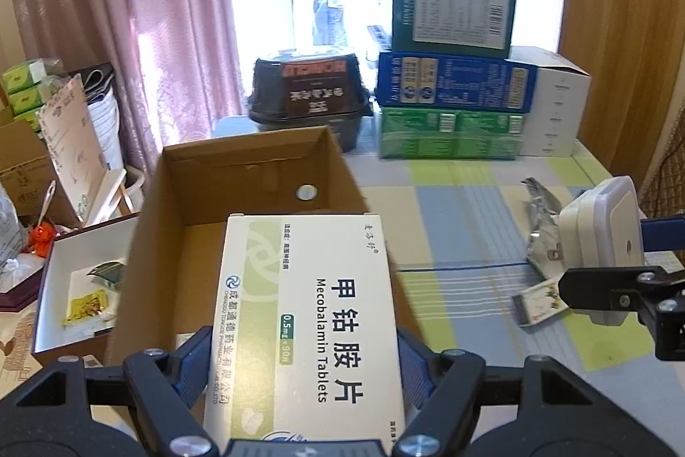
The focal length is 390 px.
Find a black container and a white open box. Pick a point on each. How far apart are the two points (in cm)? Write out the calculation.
Black container: at (307, 93), depth ~ 57.0 cm
White open box: at (71, 292), depth ~ 79.0 cm
Difference in the image plane ~ 64.9 cm
Depth difference = 79.0 - 57.0 = 22.0 cm
Straight-line distance = sqrt(difference in the image plane**2 + depth difference**2) = sqrt(64.9**2 + 22.0**2) = 68.5 cm
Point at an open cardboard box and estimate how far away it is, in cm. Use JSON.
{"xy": [256, 177], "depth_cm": 49.3}
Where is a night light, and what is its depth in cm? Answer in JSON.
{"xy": [601, 240], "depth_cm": 12.5}
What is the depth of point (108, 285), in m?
0.809
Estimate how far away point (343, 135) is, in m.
0.634
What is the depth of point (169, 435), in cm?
6.2
